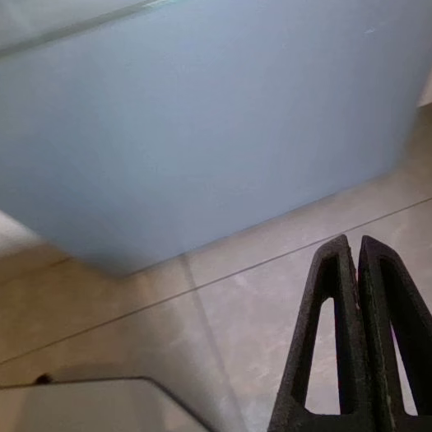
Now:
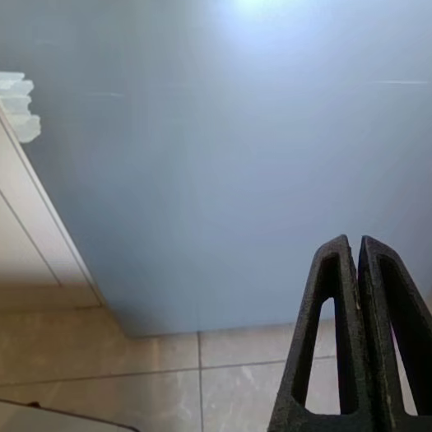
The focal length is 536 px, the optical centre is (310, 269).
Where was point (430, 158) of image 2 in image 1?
[362, 19]
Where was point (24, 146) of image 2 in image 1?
out of view
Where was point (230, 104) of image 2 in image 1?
[111, 33]
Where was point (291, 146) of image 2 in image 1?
[201, 56]
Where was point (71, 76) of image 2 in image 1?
out of view
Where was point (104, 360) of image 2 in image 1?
[99, 308]
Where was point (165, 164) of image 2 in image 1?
[69, 116]
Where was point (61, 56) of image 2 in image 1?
out of view
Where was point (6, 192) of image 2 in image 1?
out of view
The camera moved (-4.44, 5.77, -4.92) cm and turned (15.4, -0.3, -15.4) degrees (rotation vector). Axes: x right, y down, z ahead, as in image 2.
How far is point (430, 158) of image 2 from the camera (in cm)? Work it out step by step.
Same point in image 1: (362, 19)
Lens distortion: small
Without the rotation = (362, 19) rotated by (-15.4, 0.3, 15.4) degrees = (402, 197)
Shift in y = 197 - 158 = 39 px
Pixels from centre = 197 - 269 = -72 px
Depth = (focal length * move down - pixels from centre * move ahead) / shift = (536 * 5.77 - (-72) * (-4.92)) / 39 = (3092.72 - 354.24) / 39 = 2738.48 / 39 = 70.2 cm
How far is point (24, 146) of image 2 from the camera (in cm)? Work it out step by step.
Same point in image 1: out of view, so can't triangulate
Depth ≈ 57.2 cm
